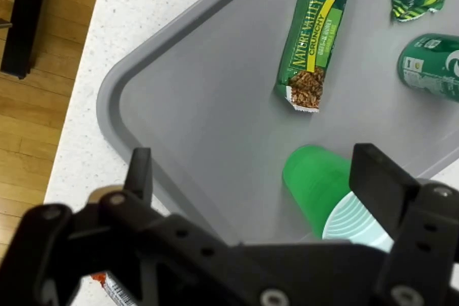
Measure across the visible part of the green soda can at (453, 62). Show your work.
Physical size: about 5.6 cm
Edge pixels: (449, 99), (456, 36)
Size in pixels = sqrt((456 - 449)^2 + (99 - 36)^2) = 63 px
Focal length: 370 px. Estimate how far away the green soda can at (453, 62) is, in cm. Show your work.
Depth = focal length * physical size / size in pixels = 370 * 5.6 / 63 = 32.9 cm
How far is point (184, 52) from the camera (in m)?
0.349
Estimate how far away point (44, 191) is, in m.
1.288
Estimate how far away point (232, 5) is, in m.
0.343
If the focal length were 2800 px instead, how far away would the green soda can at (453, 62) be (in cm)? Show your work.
Depth = focal length * physical size / size in pixels = 2800 * 5.6 / 63 = 248.9 cm
